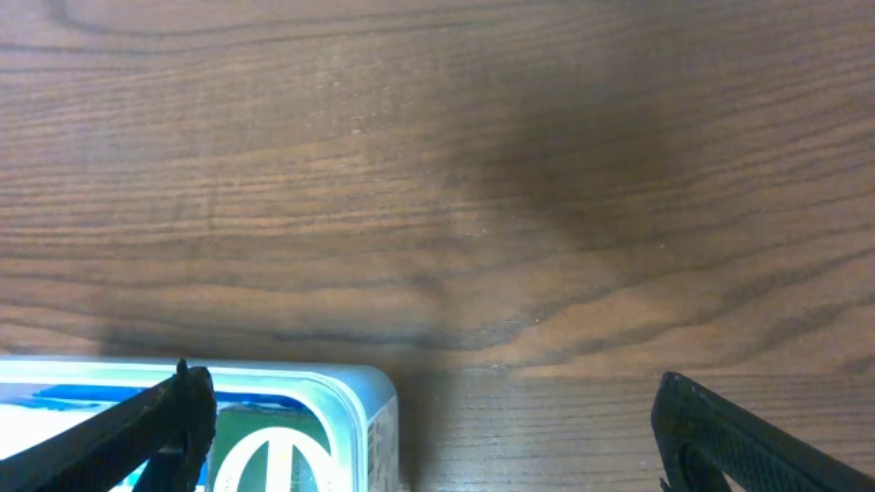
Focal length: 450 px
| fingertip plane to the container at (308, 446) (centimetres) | 5.1 |
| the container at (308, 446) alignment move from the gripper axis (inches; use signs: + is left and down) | (+1.9, +2.8) |
